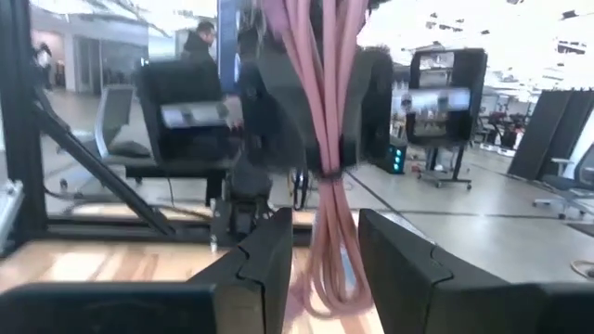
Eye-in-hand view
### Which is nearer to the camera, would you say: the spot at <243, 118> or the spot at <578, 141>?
spot at <243, 118>

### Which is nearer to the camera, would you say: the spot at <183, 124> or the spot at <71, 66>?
spot at <183, 124>

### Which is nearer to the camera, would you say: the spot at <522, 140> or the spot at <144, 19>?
spot at <144, 19>

